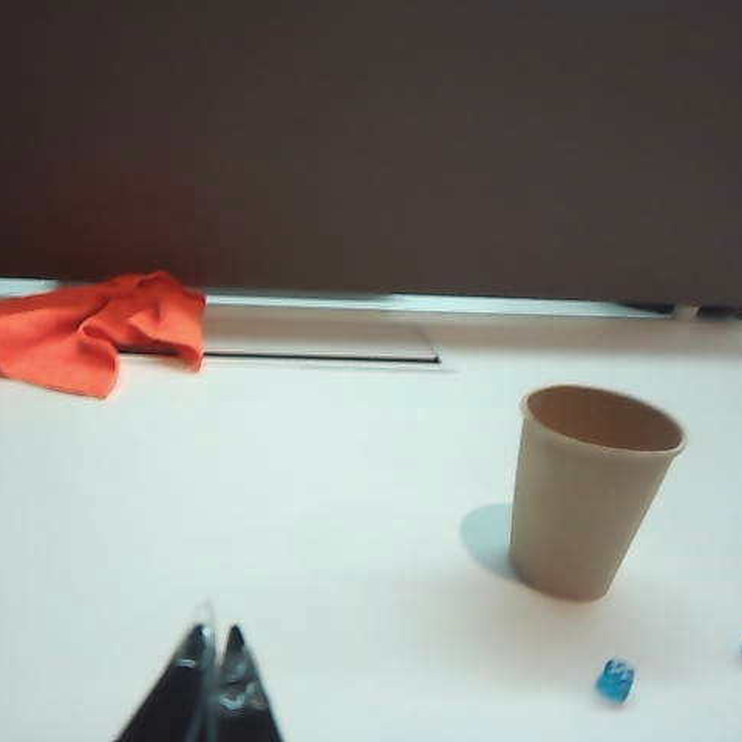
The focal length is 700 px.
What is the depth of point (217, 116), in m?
0.64
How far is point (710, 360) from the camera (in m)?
0.68
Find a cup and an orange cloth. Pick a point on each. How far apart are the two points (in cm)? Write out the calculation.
Cup: pixel (600, 449), depth ≈ 31.6 cm
Orange cloth: pixel (57, 339), depth ≈ 58.8 cm
Gap in the image plane ≈ 33.6 cm
Depth gap = 58.8 - 31.6 = 27.2 cm
Straight-line distance = √(gap in the image plane² + depth gap²) = √(33.6² + 27.2²) = 43.2 cm
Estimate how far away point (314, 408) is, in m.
0.53
